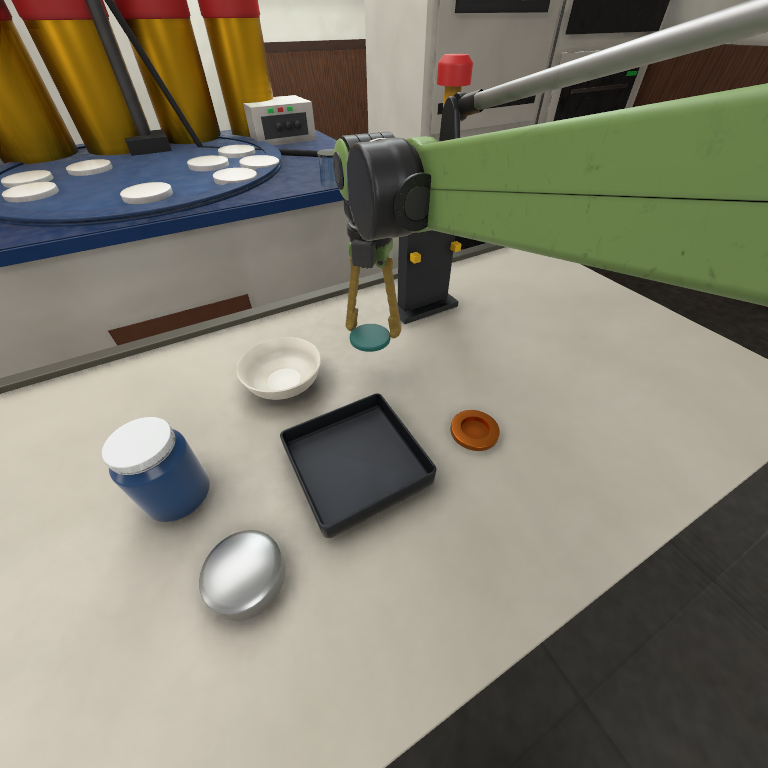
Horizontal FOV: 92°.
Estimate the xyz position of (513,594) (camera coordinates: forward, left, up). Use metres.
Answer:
(0.447, -0.156, -0.253)

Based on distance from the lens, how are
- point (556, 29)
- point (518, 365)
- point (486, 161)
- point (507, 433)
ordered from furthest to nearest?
1. point (556, 29)
2. point (518, 365)
3. point (507, 433)
4. point (486, 161)

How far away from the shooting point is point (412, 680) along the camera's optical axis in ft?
1.28

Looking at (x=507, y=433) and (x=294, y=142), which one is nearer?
(x=507, y=433)

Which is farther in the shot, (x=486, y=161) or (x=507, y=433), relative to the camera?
(x=507, y=433)

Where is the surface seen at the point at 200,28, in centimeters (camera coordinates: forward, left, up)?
(296.2, 146.4, 283.6)

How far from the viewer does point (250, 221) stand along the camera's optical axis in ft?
4.73

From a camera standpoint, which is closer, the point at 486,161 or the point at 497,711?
the point at 486,161

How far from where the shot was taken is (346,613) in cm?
43.4

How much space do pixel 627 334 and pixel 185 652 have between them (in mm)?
938

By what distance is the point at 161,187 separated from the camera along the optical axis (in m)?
1.35

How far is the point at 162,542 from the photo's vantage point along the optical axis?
49.4 centimetres

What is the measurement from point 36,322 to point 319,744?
1597 mm

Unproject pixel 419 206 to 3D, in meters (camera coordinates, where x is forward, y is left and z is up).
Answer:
(0.395, -0.038, 0.189)

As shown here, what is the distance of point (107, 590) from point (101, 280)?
1.26 m

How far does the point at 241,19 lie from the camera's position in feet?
5.62

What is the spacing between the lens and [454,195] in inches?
13.82

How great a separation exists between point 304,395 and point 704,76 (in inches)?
119.28

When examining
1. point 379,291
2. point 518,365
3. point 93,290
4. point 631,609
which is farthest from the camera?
point 93,290

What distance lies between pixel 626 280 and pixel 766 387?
7.033 feet

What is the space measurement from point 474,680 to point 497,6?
237.2cm

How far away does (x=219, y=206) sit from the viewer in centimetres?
134.1

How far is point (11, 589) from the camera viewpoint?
455mm
